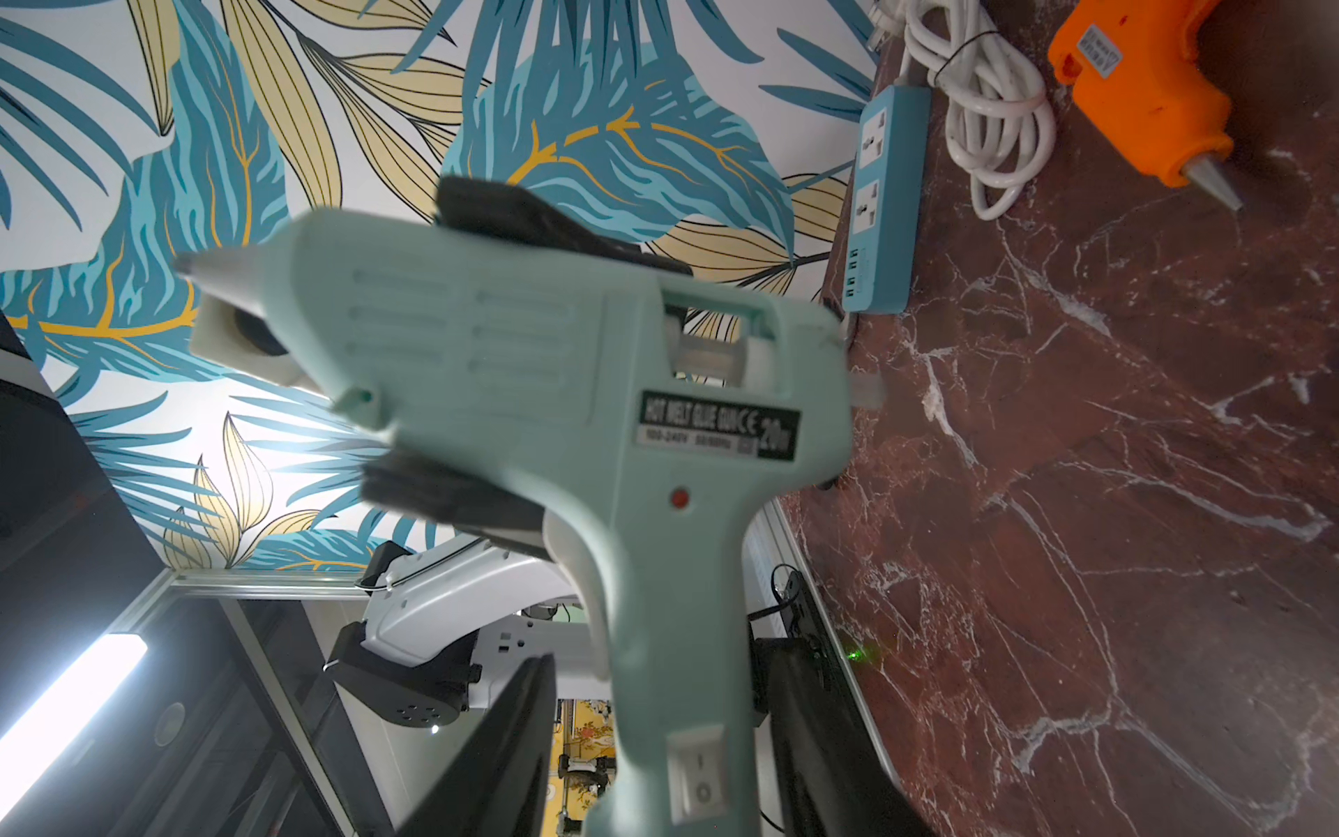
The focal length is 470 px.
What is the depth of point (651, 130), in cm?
51.2
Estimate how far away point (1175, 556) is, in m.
0.197
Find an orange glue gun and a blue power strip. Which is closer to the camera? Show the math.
Orange glue gun: pixel (1123, 47), depth: about 20.3 cm
Blue power strip: pixel (895, 120), depth: about 35.7 cm
Depths: 20.3 < 35.7
Closer: orange glue gun
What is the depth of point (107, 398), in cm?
60.9
